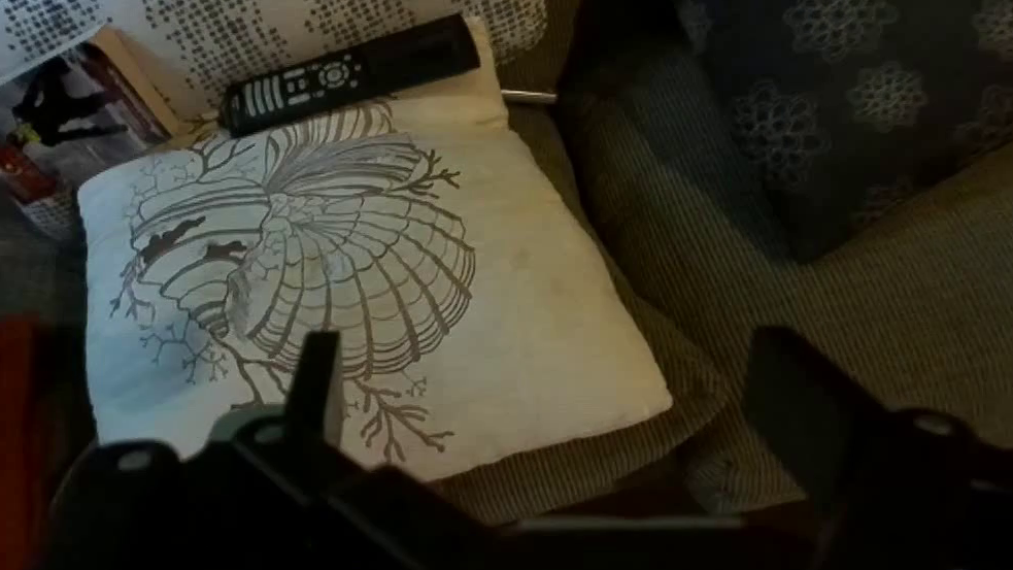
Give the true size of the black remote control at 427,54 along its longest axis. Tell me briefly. 238 mm or so.
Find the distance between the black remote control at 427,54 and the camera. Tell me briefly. About 661 mm from the camera.
